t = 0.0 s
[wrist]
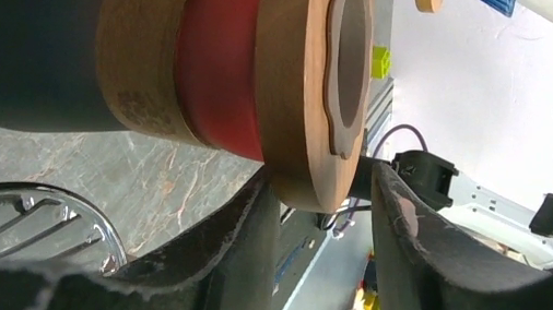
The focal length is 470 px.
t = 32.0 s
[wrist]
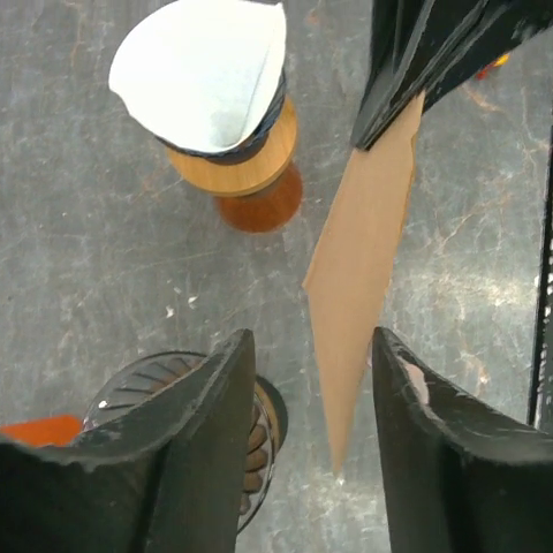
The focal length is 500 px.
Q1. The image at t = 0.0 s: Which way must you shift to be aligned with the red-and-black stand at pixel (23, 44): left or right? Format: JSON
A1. {"result": "left"}

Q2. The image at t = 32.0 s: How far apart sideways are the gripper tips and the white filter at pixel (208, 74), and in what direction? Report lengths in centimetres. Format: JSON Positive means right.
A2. {"right_cm": -6.8}

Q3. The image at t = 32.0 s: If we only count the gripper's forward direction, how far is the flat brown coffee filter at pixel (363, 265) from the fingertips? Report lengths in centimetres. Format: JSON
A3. {"result_cm": 5.3}

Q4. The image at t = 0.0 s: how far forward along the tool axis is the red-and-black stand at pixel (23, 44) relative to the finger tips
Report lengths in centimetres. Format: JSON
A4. {"result_cm": 3.8}

